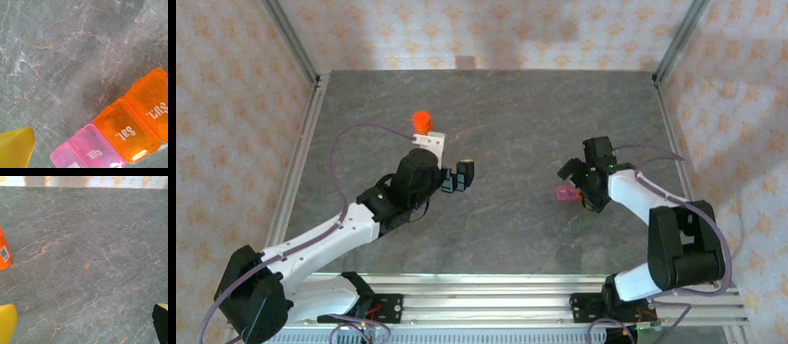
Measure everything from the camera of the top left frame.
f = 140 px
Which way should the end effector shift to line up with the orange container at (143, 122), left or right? right
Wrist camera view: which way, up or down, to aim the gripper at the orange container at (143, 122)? up
